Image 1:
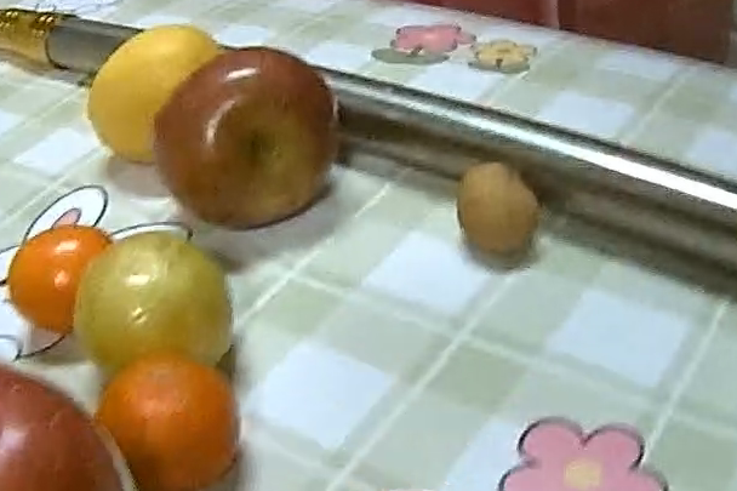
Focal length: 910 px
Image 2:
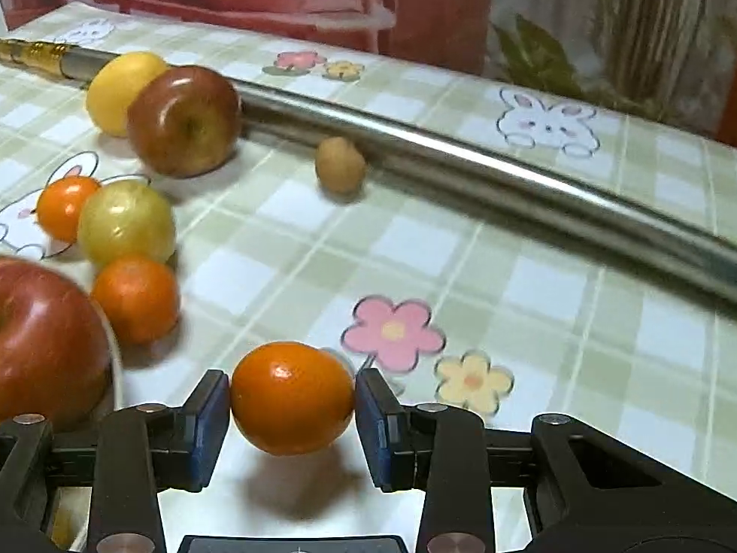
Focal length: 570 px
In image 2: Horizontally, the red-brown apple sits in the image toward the left.
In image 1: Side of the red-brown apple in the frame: left.
